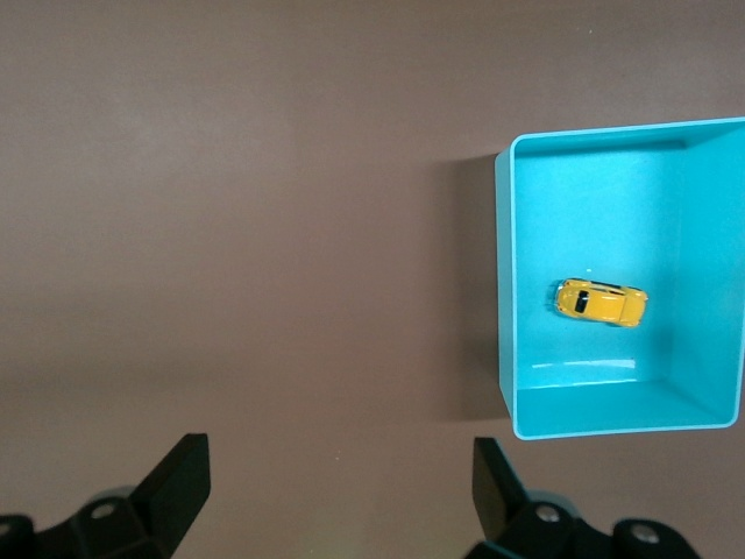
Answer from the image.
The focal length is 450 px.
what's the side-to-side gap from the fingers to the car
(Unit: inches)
10.3 in to the right
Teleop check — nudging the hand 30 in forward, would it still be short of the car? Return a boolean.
false
